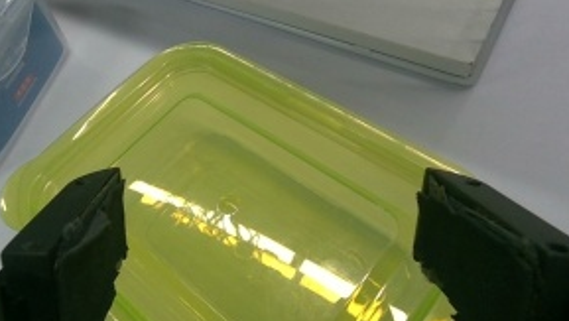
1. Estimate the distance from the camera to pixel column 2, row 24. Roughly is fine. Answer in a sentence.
Measured from the camera, pixel column 2, row 24 is 214 millimeters away.
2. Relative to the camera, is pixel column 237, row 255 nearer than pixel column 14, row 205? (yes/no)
No
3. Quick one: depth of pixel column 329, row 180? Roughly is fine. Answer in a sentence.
The camera sees pixel column 329, row 180 at a depth of 206 millimeters.
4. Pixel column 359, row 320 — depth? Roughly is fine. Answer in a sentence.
Looking through the camera, pixel column 359, row 320 is about 172 millimeters away.
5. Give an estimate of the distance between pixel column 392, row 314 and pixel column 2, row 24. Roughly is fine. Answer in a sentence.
The segment joining pixel column 392, row 314 and pixel column 2, row 24 has a length of 238 millimeters.
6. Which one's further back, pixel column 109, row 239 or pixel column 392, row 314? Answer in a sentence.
Between pixel column 109, row 239 and pixel column 392, row 314, the object deeper in the scene is pixel column 392, row 314.
